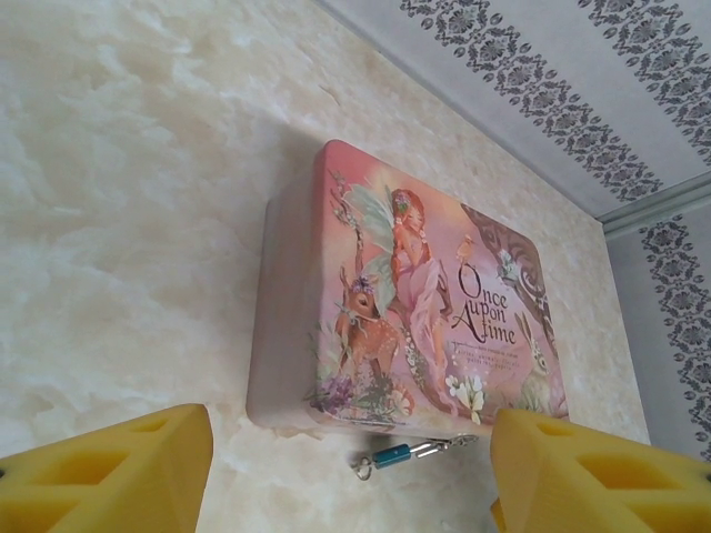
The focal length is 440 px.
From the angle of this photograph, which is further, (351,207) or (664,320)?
(664,320)

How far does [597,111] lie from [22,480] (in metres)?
0.75

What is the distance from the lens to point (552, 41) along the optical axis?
1.777 ft

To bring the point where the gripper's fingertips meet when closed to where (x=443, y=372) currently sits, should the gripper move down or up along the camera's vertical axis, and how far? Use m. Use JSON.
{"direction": "down", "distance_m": 0.031}

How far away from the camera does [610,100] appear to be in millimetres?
611

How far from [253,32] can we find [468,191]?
11.76 inches

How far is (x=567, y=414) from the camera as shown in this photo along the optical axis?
34.7 cm

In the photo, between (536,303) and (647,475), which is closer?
(647,475)

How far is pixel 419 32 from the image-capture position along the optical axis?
0.54 meters

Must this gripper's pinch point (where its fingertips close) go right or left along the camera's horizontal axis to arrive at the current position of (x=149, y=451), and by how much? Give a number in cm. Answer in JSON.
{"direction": "left", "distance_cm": 3.3}

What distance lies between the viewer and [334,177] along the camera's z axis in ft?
0.90

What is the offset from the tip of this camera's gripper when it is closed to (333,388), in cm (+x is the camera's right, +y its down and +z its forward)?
(-0.8, 2.6, 12.8)

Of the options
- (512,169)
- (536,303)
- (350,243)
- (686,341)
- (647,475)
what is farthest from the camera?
(686,341)

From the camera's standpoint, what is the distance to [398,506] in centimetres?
32.4

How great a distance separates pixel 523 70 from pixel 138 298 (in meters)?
0.56

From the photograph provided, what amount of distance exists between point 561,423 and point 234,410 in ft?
0.75

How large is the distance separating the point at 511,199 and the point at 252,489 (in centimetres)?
50.1

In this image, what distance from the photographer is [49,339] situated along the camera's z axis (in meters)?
0.23

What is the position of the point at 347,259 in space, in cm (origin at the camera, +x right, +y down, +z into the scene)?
(-0.1, -0.6, 25.7)

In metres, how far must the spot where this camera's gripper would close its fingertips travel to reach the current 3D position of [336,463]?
0.23

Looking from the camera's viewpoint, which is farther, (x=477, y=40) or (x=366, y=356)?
(x=477, y=40)

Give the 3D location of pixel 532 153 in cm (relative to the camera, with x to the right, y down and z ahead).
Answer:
(29.9, -18.9, 70.4)

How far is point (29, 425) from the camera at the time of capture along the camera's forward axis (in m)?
0.21

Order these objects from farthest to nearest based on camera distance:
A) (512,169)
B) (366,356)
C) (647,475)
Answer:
(512,169)
(366,356)
(647,475)

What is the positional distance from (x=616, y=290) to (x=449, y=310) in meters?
0.57

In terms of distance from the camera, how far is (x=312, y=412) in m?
0.22

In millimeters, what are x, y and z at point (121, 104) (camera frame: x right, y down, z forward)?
(-154, -113, 295)
